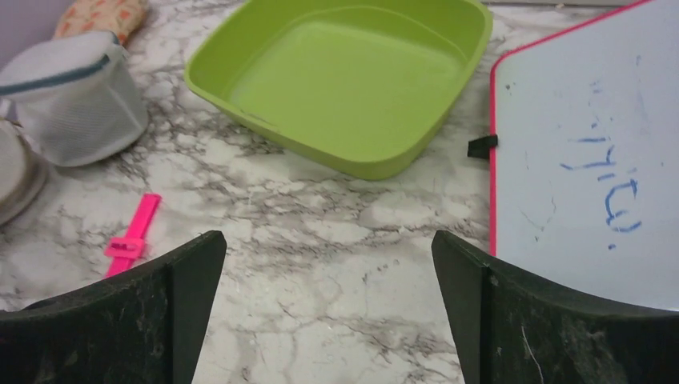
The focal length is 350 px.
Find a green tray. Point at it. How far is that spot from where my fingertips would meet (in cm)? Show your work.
Where the fingertips would meet: at (326, 237), depth: about 14.9 cm
Green tray: at (338, 74), depth: about 51.3 cm
Forward = object depth - fingertip depth = 51.3 - 14.9 = 36.4 cm
Right of the fingertips: about 0.1 cm
Down from the fingertips: about -19.6 cm
Distance = sqrt(forward^2 + right^2 + down^2) = sqrt(36.4^2 + 0.1^2 + (-19.6)^2) = 41.3 cm
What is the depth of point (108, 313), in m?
0.075
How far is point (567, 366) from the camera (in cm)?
6.2
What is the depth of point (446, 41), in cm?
47.5
